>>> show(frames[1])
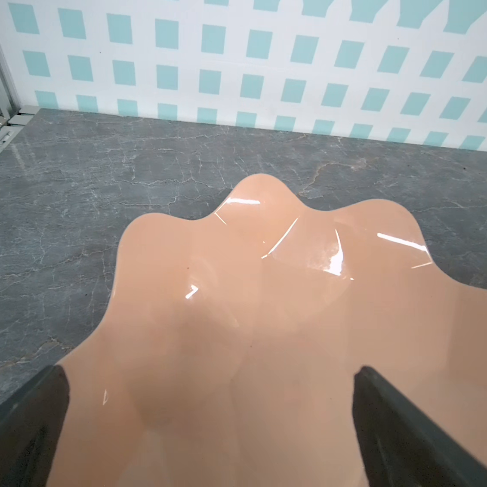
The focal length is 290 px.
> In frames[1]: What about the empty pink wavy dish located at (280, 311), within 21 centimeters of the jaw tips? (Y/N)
Y
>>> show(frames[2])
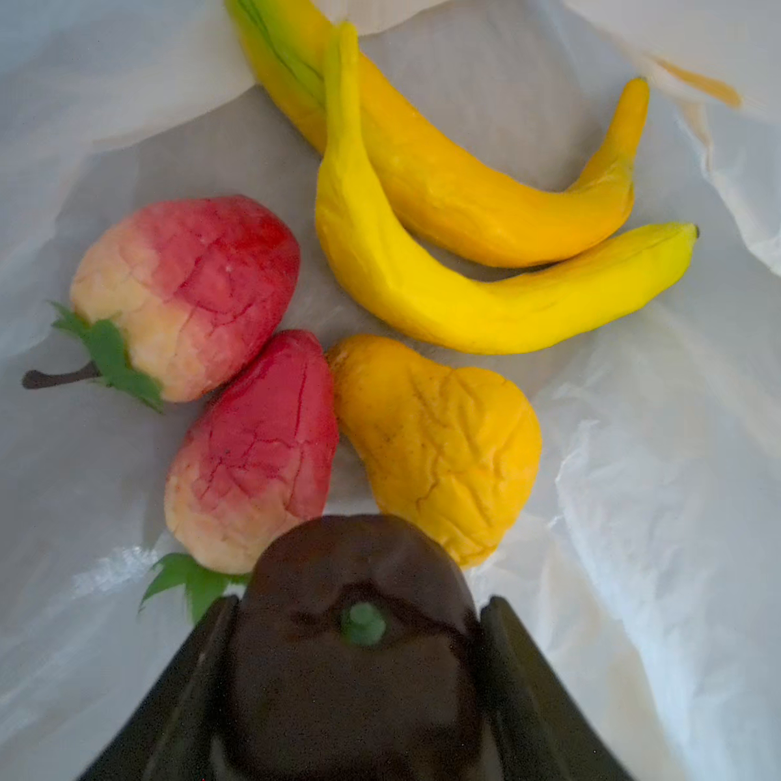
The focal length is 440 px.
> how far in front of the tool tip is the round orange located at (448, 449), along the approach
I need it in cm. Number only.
5.2
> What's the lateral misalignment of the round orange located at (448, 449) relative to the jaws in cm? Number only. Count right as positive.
+3.0
